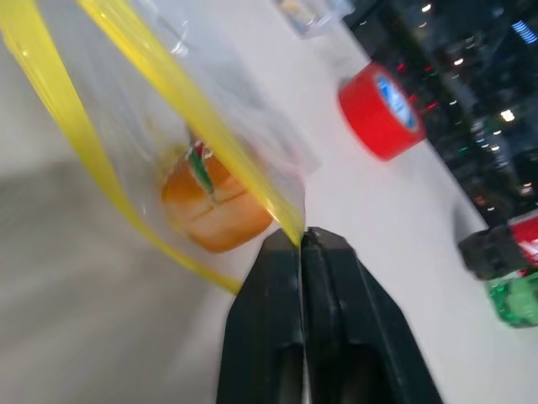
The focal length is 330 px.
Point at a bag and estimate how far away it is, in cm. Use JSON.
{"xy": [223, 185], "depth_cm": 10.9}
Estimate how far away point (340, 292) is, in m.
0.065
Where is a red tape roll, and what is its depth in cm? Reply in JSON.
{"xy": [380, 114], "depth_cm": 34.3}
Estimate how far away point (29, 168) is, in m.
0.117
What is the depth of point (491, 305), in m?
0.419
